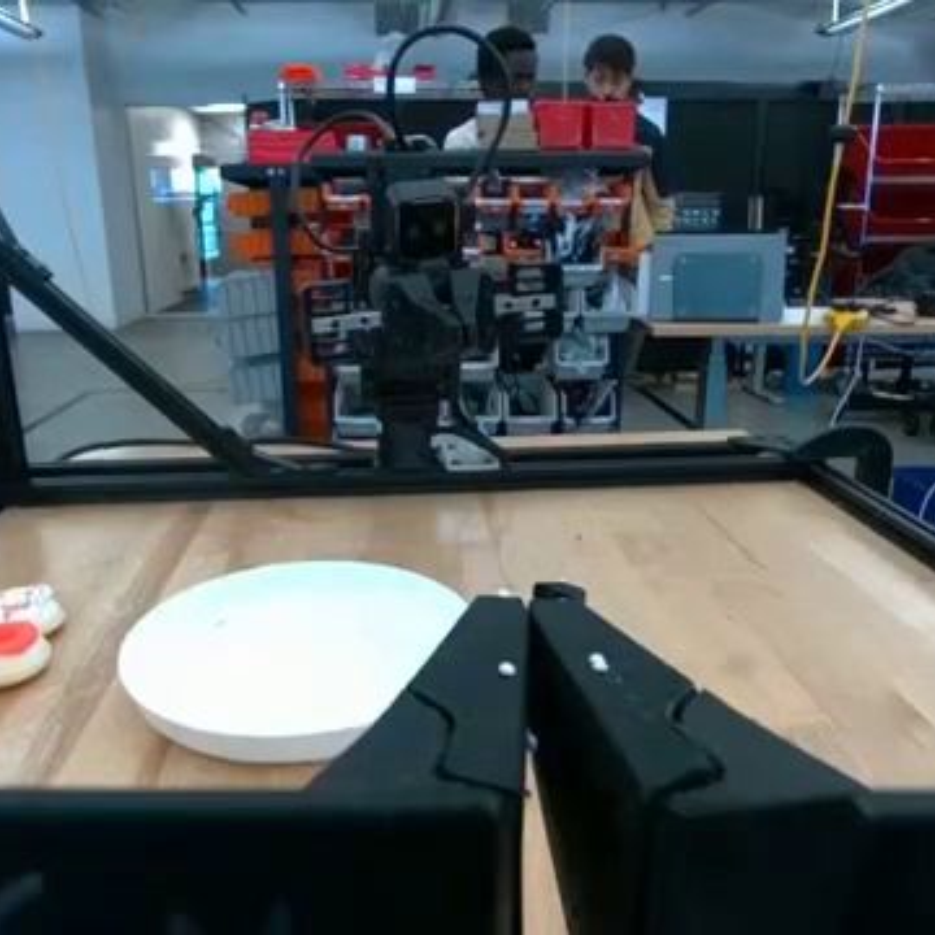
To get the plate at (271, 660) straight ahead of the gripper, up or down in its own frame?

Move down.

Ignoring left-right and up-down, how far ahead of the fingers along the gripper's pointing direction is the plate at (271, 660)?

0.314m ahead.

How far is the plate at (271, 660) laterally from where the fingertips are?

My estimate is 0.108m left.

